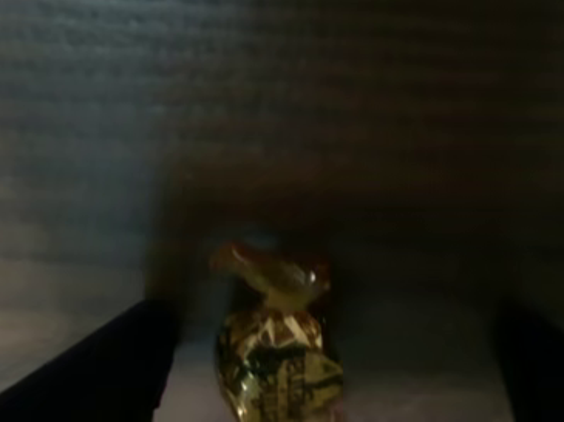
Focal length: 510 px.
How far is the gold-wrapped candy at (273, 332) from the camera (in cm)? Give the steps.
True span: about 1.7 cm
Edge pixels: (218, 335), (322, 330)
Apparent span = sqrt((322 - 218)^2 + (335 - 330)^2) = 104 px
Depth = focal length * true span / apparent span = 510 * 1.7 / 104 = 8.3 cm
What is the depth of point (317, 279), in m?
0.08
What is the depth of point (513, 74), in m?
0.07
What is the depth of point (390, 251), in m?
0.09
